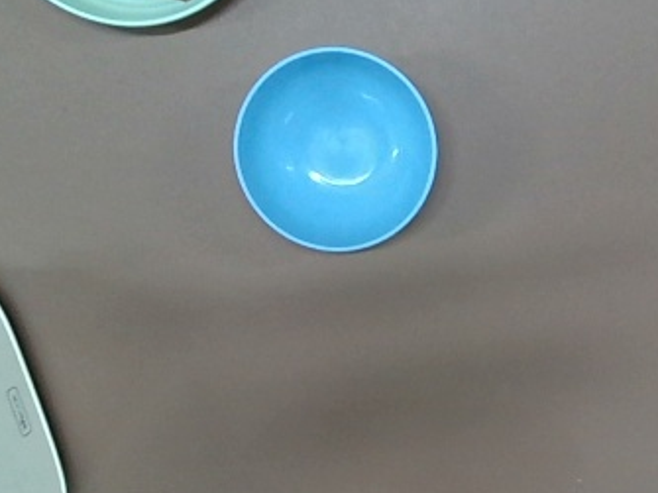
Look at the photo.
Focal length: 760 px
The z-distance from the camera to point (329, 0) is 549 millimeters.
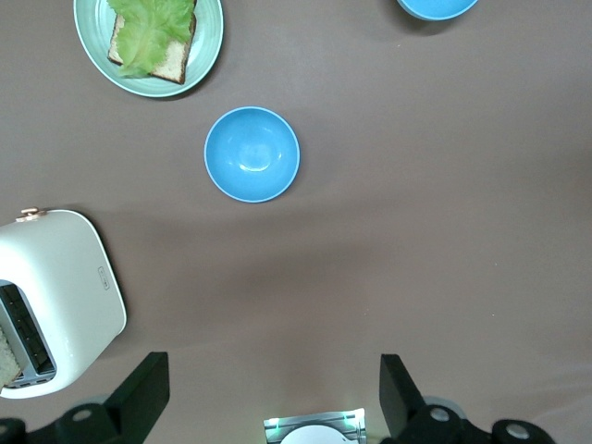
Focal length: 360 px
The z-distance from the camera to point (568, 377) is 685 millimeters.
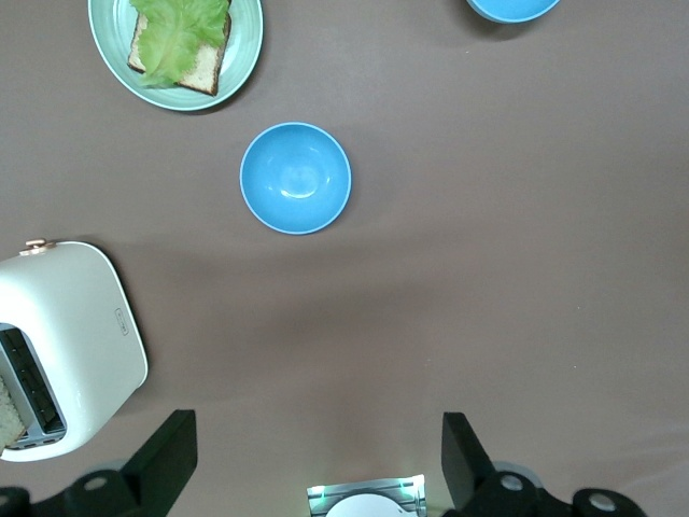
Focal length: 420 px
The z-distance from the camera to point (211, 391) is 641 millimeters.
